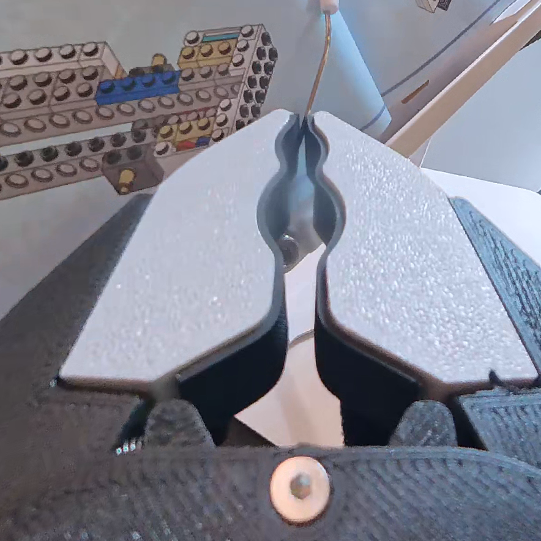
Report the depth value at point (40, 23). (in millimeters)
Depth: 99 millimeters.

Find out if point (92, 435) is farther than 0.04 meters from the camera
Yes

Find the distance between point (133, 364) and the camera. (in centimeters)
7.2 centimeters from the camera.

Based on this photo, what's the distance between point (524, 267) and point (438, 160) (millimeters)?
About 335 millimeters apart.

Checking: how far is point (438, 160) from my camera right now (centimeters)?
Roughly 38.7 centimeters.

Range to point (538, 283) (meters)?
That's 0.078 meters.

